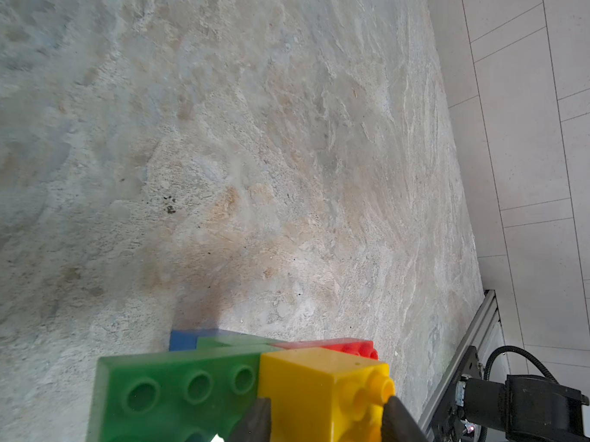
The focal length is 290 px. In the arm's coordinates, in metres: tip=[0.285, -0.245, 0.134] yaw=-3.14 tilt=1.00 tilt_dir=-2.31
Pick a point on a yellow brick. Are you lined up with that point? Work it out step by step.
Yellow brick: at (319, 392)
Going straight down, the gripper lands at: (326, 407)
Gap right in the picture: about -0.011 m
Gap up in the picture: about 0.007 m
Picture right, in the arm's axes = (cos(yaw), sin(yaw)) = (cos(-3.14), sin(-3.14)) = (-1.000, -0.002)
Picture up, in the arm's axes = (-sin(yaw), cos(yaw)) = (0.002, -1.000)
Move = gap right * picture right + gap up * picture up = -0.011 * (-1.000, -0.002) + 0.007 * (0.002, -1.000) = (0.011, -0.007) m
Target = tip + move = (0.285, -0.245) + (0.011, -0.007) = (0.296, -0.252) m
Length of the move = sqrt(0.011^2 + (-0.007)^2) = 0.013 m
Lined up (within 0.02 m)? 0.013 < 0.02, so yes
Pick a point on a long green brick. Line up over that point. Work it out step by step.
Long green brick: at (167, 402)
Going straight down, the gripper lands at: (326, 407)
Gap right in the picture: about -0.042 m
Gap up in the picture: about 0.005 m
Picture right, in the arm's axes = (cos(yaw), sin(yaw)) = (cos(-3.14), sin(-3.14)) = (-1.000, -0.002)
Picture up, in the arm's axes = (-sin(yaw), cos(yaw)) = (0.002, -1.000)
Move = gap right * picture right + gap up * picture up = -0.042 * (-1.000, -0.002) + 0.005 * (0.002, -1.000) = (0.042, -0.005) m
Target = tip + move = (0.285, -0.245) + (0.042, -0.005) = (0.327, -0.250) m
Length of the move = sqrt(0.042^2 + (-0.005)^2) = 0.042 m
Lined up before moving (within 0.02 m)? 0.042 >= 0.02, so no
